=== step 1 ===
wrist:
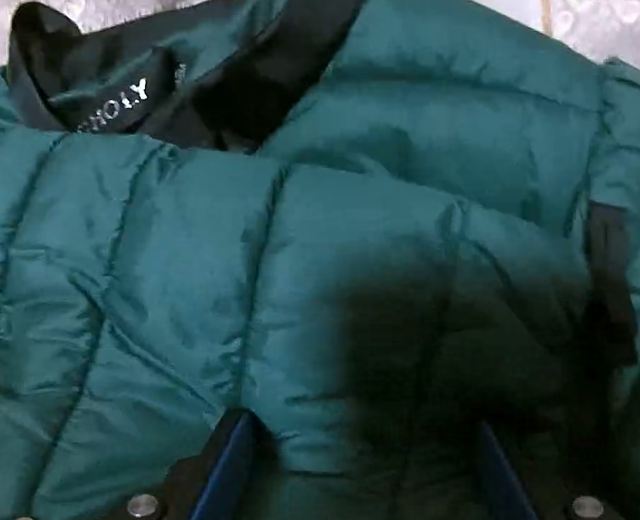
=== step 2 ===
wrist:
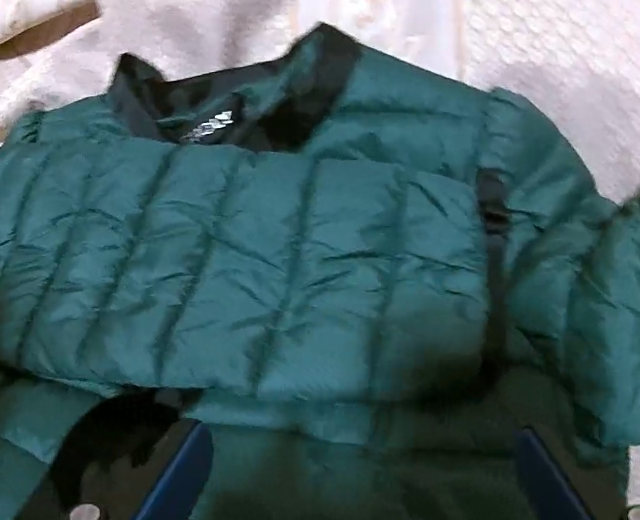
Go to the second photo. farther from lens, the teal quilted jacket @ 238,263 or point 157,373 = teal quilted jacket @ 238,263
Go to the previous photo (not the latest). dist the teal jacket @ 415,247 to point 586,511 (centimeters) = 7.3
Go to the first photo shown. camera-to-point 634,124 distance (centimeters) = 10.7
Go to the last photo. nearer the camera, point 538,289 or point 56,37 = point 538,289
